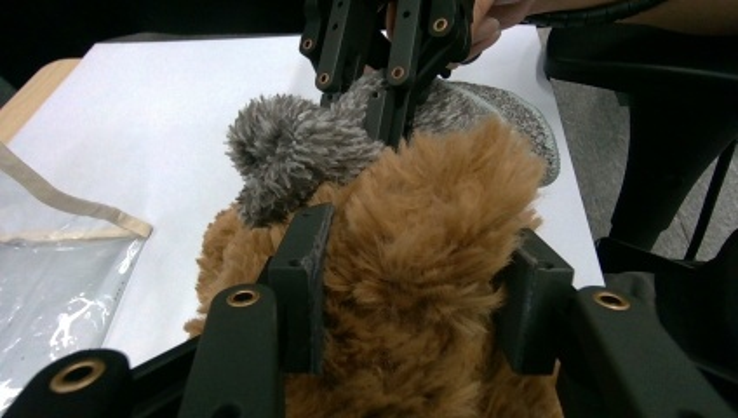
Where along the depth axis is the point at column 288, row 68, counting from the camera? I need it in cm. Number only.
38.0
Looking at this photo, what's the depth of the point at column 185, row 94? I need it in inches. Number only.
14.6
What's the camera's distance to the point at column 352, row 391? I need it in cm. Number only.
8.4
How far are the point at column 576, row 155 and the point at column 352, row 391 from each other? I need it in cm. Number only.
118.2
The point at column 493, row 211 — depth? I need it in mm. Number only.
85
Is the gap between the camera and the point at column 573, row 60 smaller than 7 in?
No
